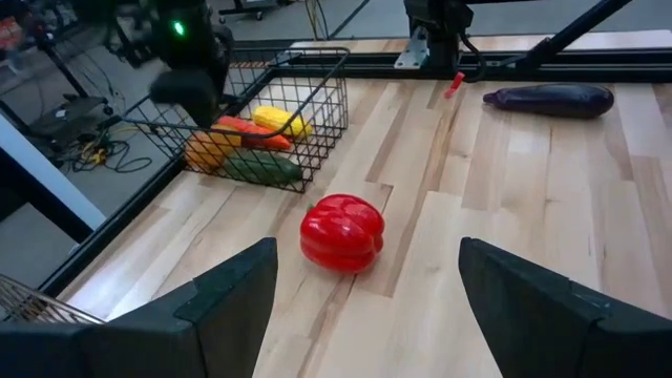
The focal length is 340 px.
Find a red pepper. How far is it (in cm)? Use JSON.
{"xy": [343, 224], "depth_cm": 33.5}
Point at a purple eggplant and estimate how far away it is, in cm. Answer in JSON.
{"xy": [561, 100], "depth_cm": 47.0}
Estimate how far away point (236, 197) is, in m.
0.498
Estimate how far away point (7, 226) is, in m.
2.008
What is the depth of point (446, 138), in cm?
50.1
